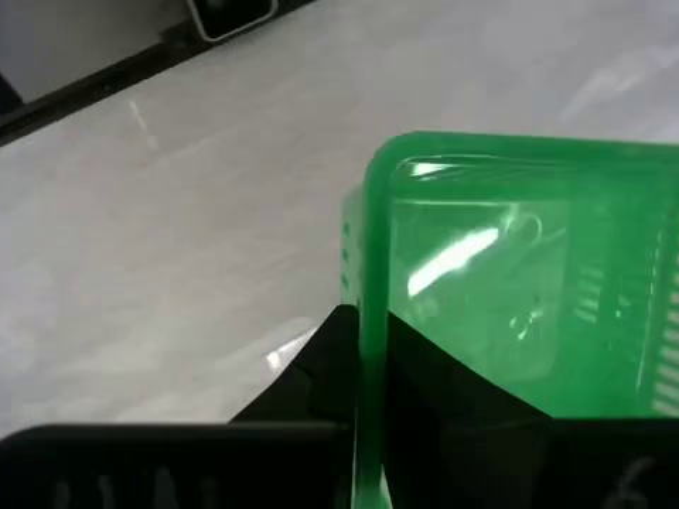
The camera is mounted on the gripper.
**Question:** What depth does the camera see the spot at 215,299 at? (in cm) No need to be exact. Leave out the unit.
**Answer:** 22

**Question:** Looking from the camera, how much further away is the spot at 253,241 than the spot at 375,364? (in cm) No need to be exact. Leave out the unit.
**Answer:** 15

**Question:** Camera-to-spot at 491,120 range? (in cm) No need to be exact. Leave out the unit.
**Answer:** 25

